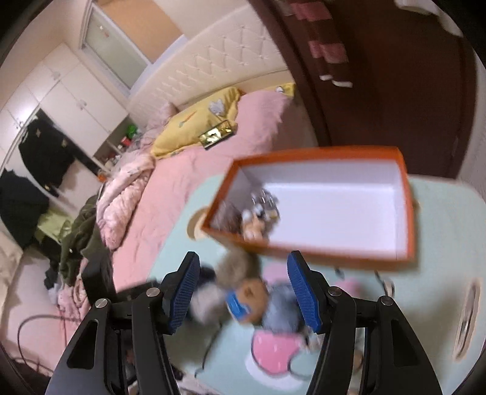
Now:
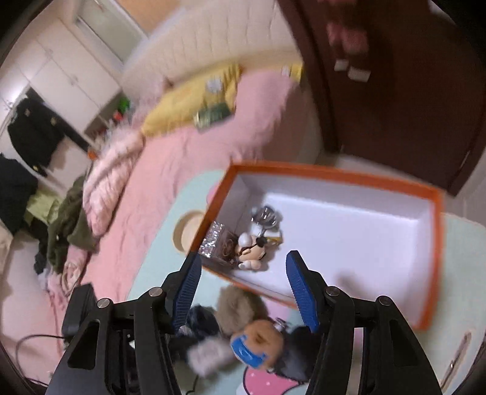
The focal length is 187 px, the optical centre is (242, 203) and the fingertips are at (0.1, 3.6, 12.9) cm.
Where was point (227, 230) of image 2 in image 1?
[233, 209]
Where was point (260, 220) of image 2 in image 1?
[260, 201]
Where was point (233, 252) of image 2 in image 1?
[238, 226]
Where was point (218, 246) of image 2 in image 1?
[225, 223]
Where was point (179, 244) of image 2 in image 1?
[192, 234]
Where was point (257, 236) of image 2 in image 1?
[258, 214]
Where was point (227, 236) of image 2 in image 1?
[232, 215]
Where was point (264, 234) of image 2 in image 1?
[263, 213]
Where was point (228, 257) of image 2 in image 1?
[234, 231]
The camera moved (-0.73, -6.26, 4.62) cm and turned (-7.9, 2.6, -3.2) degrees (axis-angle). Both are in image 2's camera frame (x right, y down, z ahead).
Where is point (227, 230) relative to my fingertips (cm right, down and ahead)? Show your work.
Match in image 1: (233, 209)
Lens distortion: small
Without the rotation = (233, 209) rotated by (7.9, -2.6, 3.2) degrees = (225, 182)
Shift in y = 182 − 230 = -48 px
Pixels from centre = 182 − 203 = -21 px
Depth = (focal length × move down − pixels from centre × move ahead) / shift = (187 × (-6.26) − (-21) × 4.62) / (-48) = (-1170.62 − (-97.02)) / (-48) = -1073.6 / (-48) = 22.4 cm
Right of the camera = (x − centre x) × depth / focal length = (227 − 242) × 22.4 / 187 = -1.8 cm
Down from the camera = (y − centre y) × depth / focal length = (230 − 203) × 22.4 / 187 = 3.2 cm
From the fingertips = (right, down, depth) − fingertips = (-1.8, 3.2, 22.4) − (0.1, 3.6, 12.9) = (-1.9, -0.4, 9.5) cm
Between the fingers? no
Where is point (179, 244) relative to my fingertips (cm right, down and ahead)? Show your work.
Match in image 1: (192, 234)
Lens distortion: small
Without the rotation = (192, 234) rotated by (7.9, -2.6, 3.2) degrees = (183, 205)
Shift in y = 205 − 244 = -39 px
Pixels from centre = 205 − 203 = 2 px
Depth = (focal length × move down − pixels from centre × move ahead) / shift = (187 × (-6.26) − 2 × 4.62) / (-39) = (-1170.62 − 9.24) / (-39) = -1179.86 / (-39) = 30.3 cm
Right of the camera ≈ -10.7 cm
Down from the camera ≈ 6.9 cm
From the fingertips = (right, down, depth) − fingertips = (-10.7, 6.9, 30.3) − (0.1, 3.6, 12.9) = (-10.8, 3.3, 17.4) cm
Between the fingers? no
